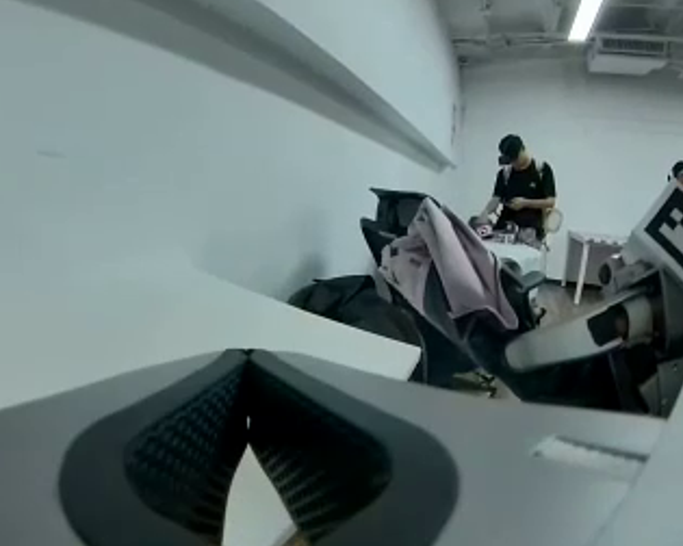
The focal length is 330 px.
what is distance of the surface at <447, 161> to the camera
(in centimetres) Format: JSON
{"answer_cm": 383.8}
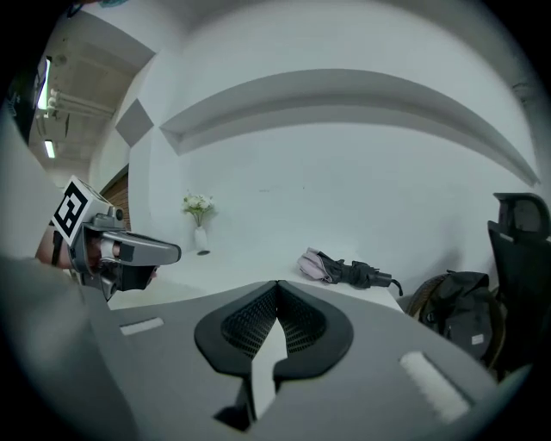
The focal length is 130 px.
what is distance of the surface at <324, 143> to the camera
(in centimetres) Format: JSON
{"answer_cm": 47.8}
